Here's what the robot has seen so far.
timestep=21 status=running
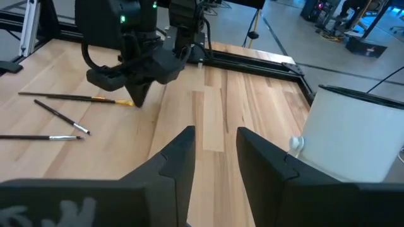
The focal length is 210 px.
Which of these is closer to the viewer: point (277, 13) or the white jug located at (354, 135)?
Should be the white jug located at (354, 135).
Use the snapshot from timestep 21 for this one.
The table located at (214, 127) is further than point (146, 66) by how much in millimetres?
Roughly 99 mm.
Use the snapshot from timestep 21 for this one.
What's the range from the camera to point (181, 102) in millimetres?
About 464 mm.
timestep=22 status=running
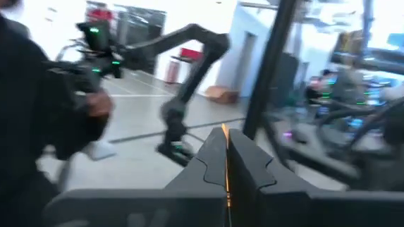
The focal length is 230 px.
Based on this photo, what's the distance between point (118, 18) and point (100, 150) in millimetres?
They're about 5587 mm apart.
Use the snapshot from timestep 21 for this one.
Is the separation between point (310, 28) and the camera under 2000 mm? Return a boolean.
false
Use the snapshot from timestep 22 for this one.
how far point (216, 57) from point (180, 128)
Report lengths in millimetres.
My estimate is 234 mm.
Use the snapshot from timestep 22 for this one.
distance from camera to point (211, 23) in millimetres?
Estimated at 5292 mm.
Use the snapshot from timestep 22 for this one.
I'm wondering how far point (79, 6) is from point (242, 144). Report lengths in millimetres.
Estimated: 2727 mm.
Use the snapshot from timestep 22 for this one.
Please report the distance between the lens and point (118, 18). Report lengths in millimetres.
It's about 5501 mm away.
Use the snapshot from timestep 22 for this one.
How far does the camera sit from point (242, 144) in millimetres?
That's 87 mm.
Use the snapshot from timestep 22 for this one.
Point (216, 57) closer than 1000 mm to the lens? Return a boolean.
true
